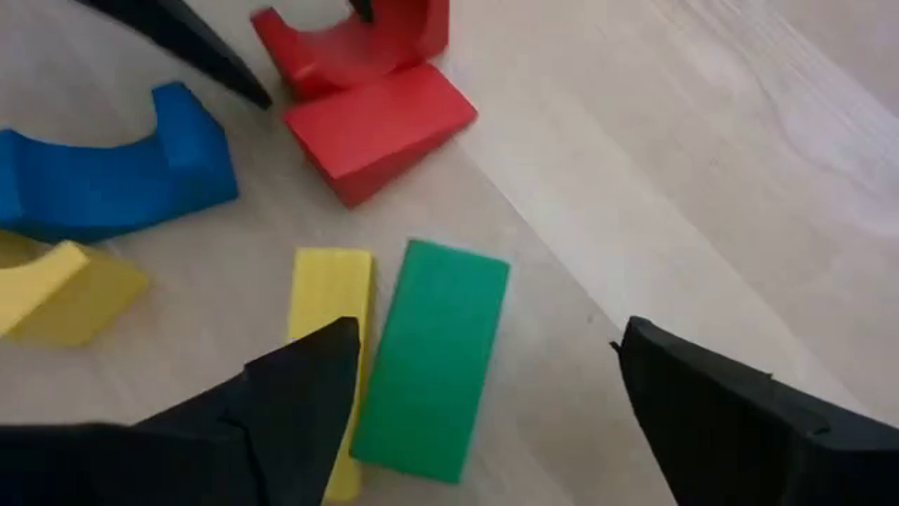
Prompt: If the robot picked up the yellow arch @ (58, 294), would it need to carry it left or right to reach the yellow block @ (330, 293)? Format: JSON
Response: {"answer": "right"}

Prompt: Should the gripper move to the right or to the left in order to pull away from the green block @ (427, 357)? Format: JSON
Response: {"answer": "right"}

